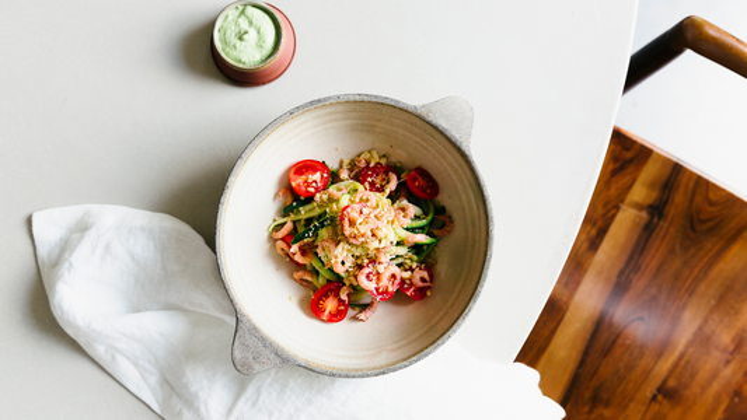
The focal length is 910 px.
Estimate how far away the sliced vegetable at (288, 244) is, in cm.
69.9
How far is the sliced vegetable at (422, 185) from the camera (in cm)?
70.1
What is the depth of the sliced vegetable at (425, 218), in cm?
69.9
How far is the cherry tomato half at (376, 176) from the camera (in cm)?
70.0
